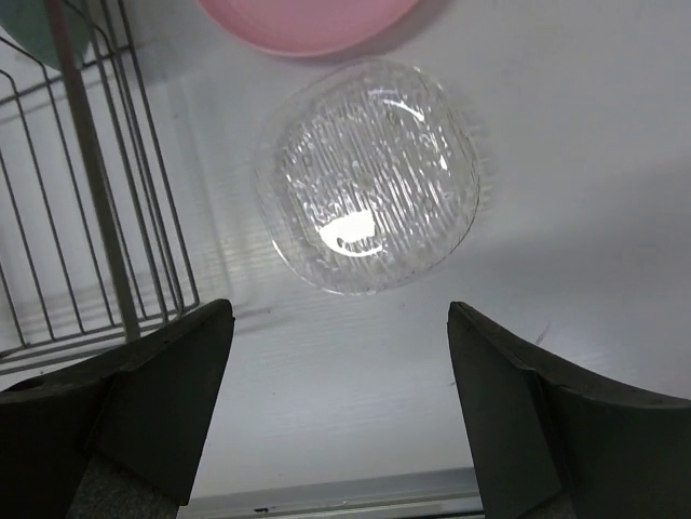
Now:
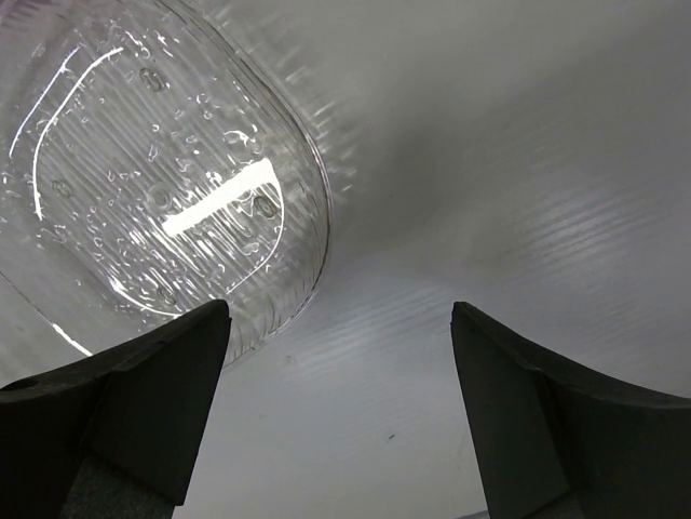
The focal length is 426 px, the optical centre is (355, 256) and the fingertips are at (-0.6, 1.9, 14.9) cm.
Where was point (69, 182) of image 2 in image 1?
[312, 158]
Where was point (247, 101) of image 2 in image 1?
[443, 142]
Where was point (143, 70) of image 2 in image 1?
[389, 112]
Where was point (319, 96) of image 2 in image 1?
[482, 153]
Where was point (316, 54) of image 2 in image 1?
[487, 133]
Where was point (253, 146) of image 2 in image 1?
[435, 169]
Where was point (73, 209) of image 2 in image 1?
[306, 174]
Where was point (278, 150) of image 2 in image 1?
[449, 176]
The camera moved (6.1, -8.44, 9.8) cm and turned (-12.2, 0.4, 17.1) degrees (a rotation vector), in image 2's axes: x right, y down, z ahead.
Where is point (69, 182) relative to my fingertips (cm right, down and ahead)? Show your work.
In image 1: (312, 158)
Lens distortion: small
With the camera's turn undone = (312, 158) rotated by (12.2, -0.4, -17.1) degrees = (263, 77)
Shift in x = 263 - 69 = 194 px
Pixels from centre = 263 - 355 = -92 px
Depth = (focal length * move right - pixels from centre * move ahead) / shift = (426 * 6.1 - (-92) * 9.8) / 194 = (2598.6 - (-901.6)) / 194 = 3500.2 / 194 = 18.0 cm
Right of the camera ≈ -12.3 cm
Down from the camera ≈ -3.2 cm
Offset = (right, down, depth) - fingertips = (-12.3, -3.2, 18.0) - (-0.6, 1.9, 14.9) = (-11.7, -5.1, 3.1) cm
Between the fingers? no
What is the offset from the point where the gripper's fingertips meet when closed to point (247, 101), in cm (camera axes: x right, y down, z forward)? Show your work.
In image 1: (443, 142)
Lens distortion: small
With the camera's turn undone = (443, 142) rotated by (12.2, -0.4, -17.1) degrees = (393, 15)
Shift in x = 393 - 247 = 146 px
Pixels from centre = 393 - 355 = 38 px
Depth = (focal length * move right - pixels from centre * move ahead) / shift = (426 * 6.1 - 38 * 9.8) / 146 = (2598.6 - 372.4) / 146 = 2226.2 / 146 = 15.2 cm
Right of the camera = (x - centre x) * depth / focal length = (247 - 355) * 15.2 / 426 = -3.9 cm
Down from the camera = (y - centre y) * depth / focal length = (101 - 256) * 15.2 / 426 = -5.5 cm
Offset = (right, down, depth) - fingertips = (-3.9, -5.5, 15.2) - (-0.6, 1.9, 14.9) = (-3.3, -7.4, 0.3) cm
Between the fingers? no
